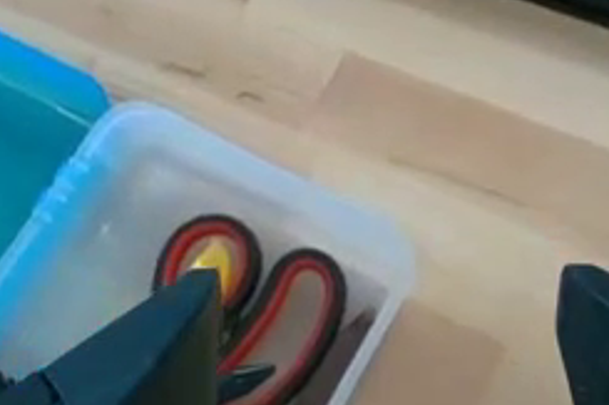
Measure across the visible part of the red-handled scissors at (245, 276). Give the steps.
True size ≈ 7.3 cm
Endpoints: (215, 214), (299, 388)
Size in pixels = √((299 − 215)² + (388 − 214)²) = 193 px
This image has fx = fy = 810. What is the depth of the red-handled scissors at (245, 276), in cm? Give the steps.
Depth = focal length × true size / size in pixels = 810 × 7.3 / 193 = 30.6 cm
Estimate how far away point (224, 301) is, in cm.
29.4
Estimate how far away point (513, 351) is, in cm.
28.5
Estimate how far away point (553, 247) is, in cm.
29.9
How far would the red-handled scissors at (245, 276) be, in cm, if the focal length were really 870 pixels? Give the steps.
Depth = focal length × true size / size in pixels = 870 × 7.3 / 193 = 32.9 cm
